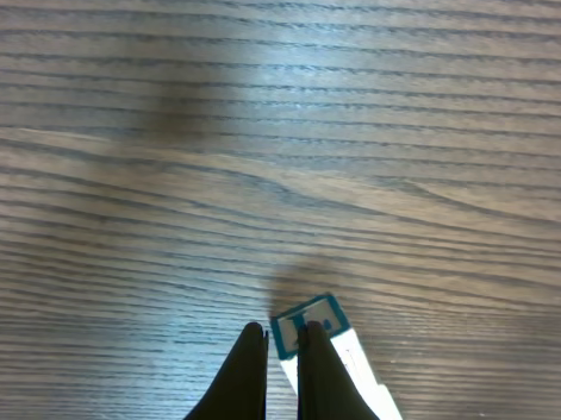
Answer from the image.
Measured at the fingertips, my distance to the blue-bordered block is 6.7 centimetres.
